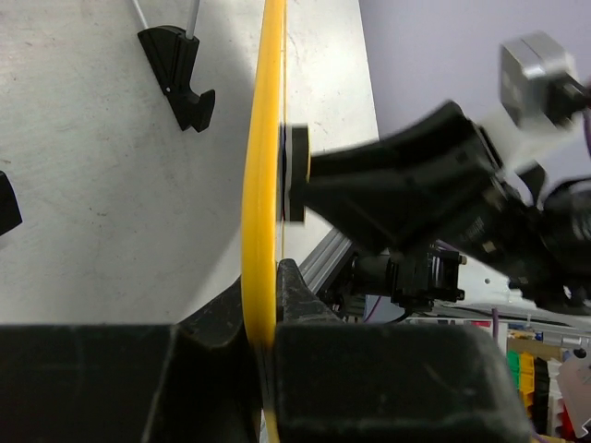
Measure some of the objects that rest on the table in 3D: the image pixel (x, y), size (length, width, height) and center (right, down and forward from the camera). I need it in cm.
- black plastic part: [172, 56], [7.1, 1.5, 3.6], [-8.2, -9.9, 25.3] cm

